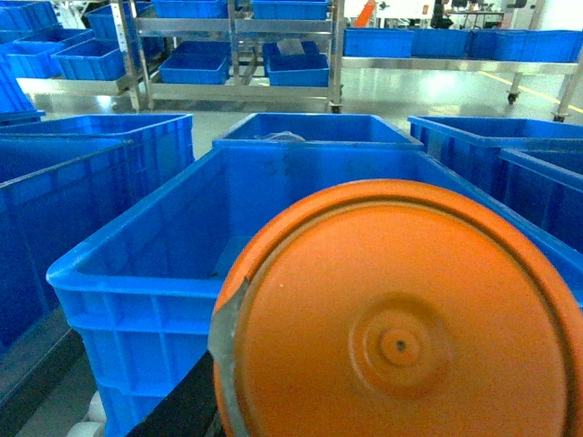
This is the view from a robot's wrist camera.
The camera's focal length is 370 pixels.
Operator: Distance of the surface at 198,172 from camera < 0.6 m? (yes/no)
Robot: yes
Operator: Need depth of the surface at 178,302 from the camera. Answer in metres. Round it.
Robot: 0.20 m, roughly.
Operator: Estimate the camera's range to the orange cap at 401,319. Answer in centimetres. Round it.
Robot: That's 8 cm.
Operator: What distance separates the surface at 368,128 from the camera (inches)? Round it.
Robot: I'd say 41 in.
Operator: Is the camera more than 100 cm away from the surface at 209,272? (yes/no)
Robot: no
